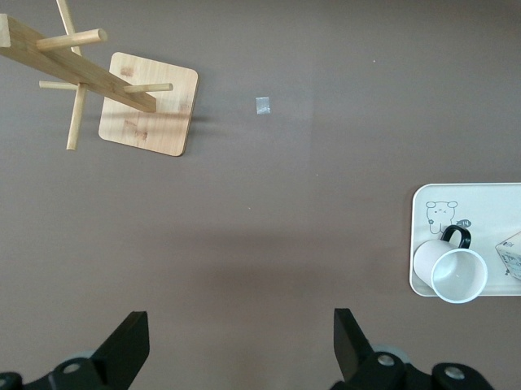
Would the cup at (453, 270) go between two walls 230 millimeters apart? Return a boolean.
True

